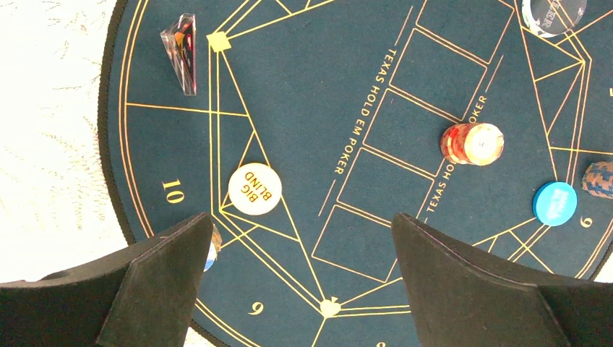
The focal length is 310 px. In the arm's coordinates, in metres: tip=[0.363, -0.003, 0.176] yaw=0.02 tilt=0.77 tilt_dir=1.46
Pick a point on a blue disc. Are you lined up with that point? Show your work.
Blue disc: at (554, 204)
Where the gripper would land if it went straight down: (285, 178)
Offset right in the picture: about 0.297 m
Offset up in the picture: about -0.032 m
Picture right, in the arm's axes = (cos(yaw), sin(yaw)) = (cos(0.02), sin(0.02)) = (1.000, 0.020)
Picture up, in the arm's axes = (-sin(yaw), cos(yaw)) = (-0.020, 1.000)
Move = offset right * picture right + offset up * picture up = 0.297 * (1.000, 0.020) + (-0.032) * (-0.020, 1.000) = (0.298, -0.026) m
New position = tip + move = (0.363, -0.003) + (0.298, -0.026) = (0.661, -0.029) m
Distance to move = sqrt(0.298^2 + (-0.026)^2) = 0.299 m
Lined up (within 0.02 m)? 0.299 >= 0.02, so no
